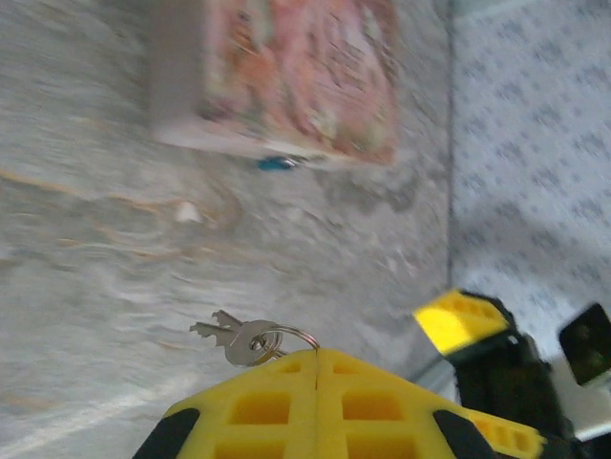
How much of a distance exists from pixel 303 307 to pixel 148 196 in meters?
0.220

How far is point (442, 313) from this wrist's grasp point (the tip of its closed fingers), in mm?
187

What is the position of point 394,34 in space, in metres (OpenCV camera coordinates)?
(0.099, -0.210, 0.403)

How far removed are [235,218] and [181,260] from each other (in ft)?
0.220

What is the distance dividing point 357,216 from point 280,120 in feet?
0.852

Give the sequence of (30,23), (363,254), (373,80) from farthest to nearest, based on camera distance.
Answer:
1. (363,254)
2. (373,80)
3. (30,23)

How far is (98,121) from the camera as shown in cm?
26.5

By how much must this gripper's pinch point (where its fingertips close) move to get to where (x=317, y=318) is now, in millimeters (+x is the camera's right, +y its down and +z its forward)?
(15, 74, 364)

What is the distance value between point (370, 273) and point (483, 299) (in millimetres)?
294

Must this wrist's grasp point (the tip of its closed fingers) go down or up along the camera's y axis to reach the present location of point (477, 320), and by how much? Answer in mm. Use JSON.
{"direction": "down", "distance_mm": 26}

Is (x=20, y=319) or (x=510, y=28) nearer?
(x=20, y=319)

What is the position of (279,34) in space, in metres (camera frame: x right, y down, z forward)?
(-0.018, -0.146, 0.279)

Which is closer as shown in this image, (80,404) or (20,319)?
(20,319)

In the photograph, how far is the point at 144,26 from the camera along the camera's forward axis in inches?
11.27

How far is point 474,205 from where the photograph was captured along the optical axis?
74.7cm

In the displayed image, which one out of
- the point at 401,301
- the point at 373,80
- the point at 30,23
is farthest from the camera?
the point at 401,301

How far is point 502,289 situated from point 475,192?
0.637ft

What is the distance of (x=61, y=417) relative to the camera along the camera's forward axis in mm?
254

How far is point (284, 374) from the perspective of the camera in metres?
0.077

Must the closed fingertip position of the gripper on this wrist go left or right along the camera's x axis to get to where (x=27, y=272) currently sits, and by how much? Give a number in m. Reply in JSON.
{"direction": "left", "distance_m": 0.179}

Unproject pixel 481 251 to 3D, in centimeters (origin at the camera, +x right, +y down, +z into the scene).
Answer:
(35.4, 4.4, 74.0)

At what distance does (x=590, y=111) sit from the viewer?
2.014ft

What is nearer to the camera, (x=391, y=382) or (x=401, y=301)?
(x=391, y=382)

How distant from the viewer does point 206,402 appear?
0.218ft

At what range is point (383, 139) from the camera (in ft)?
1.299

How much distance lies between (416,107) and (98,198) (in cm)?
54.0

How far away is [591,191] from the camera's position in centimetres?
61.6
